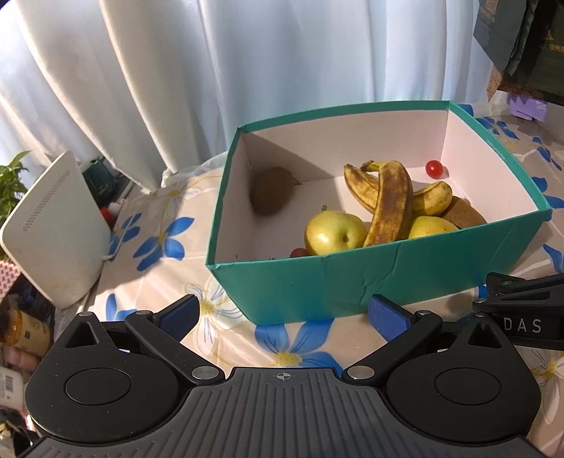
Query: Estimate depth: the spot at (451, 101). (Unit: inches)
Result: 10.3in
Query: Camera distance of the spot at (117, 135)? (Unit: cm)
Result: 40.9cm
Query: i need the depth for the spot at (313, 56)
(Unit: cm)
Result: 40.7cm
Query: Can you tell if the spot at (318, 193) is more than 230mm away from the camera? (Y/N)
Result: Y
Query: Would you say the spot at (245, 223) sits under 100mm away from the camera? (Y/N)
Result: N
